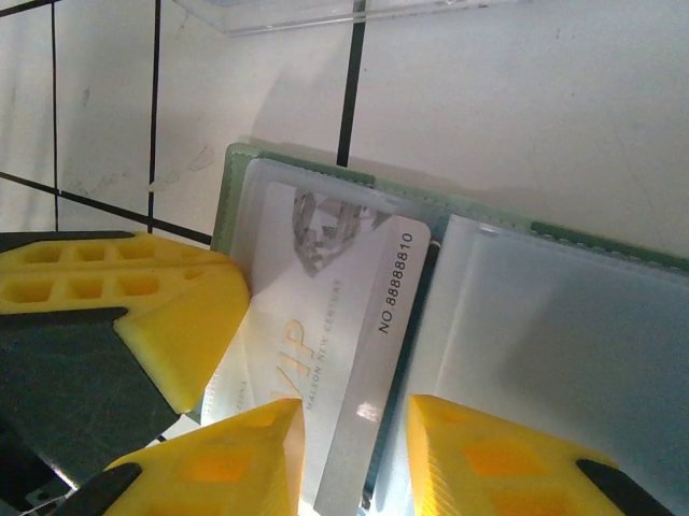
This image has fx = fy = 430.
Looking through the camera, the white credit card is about 11.2 cm away.
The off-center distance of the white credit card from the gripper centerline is 0.4 cm left.
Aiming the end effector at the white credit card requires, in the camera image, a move up.
